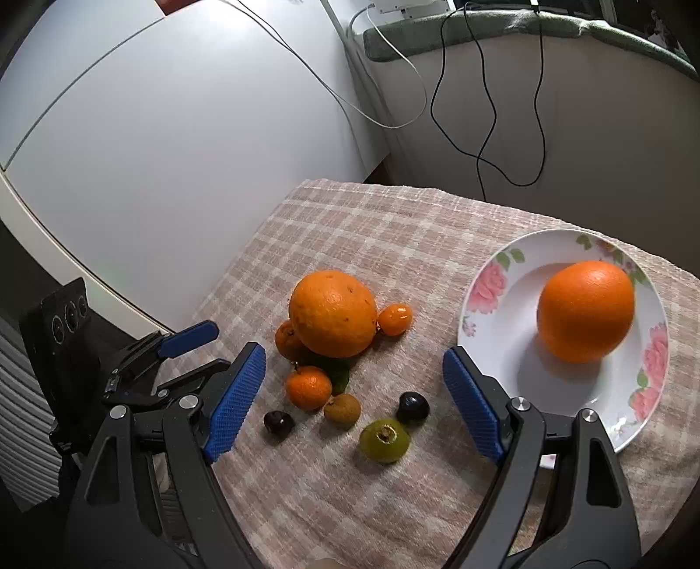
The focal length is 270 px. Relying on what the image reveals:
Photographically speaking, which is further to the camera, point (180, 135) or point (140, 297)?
point (140, 297)

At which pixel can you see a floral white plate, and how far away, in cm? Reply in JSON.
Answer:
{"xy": [494, 315], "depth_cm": 17.4}

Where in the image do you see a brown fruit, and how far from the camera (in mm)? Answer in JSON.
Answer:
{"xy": [342, 408], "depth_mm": 178}

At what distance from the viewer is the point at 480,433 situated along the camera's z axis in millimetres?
69

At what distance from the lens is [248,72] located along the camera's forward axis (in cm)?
31.9

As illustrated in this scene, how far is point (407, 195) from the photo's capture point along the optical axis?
1.026 feet

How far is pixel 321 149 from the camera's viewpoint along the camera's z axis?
1.596ft

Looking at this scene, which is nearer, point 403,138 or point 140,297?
point 140,297

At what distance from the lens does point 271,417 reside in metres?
0.197

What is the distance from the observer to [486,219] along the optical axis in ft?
0.820

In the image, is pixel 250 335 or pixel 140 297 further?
pixel 140 297

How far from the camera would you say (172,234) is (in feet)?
1.074

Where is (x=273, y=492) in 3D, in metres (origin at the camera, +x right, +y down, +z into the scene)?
(-0.066, 0.183, 0.167)

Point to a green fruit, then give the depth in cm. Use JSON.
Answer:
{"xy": [385, 440], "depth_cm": 14.8}

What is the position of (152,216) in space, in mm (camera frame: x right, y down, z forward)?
(-278, -83, 296)

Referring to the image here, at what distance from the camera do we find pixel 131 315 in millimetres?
296

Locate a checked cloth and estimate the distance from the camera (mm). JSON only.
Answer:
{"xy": [393, 228], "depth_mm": 293}

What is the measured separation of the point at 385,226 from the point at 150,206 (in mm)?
319

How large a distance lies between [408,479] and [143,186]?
1.427ft

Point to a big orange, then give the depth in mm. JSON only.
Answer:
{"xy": [332, 313], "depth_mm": 188}

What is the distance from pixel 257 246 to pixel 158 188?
0.175m

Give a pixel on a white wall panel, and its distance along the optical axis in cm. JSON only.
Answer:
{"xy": [174, 131], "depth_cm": 27.7}

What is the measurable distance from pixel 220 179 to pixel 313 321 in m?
0.303
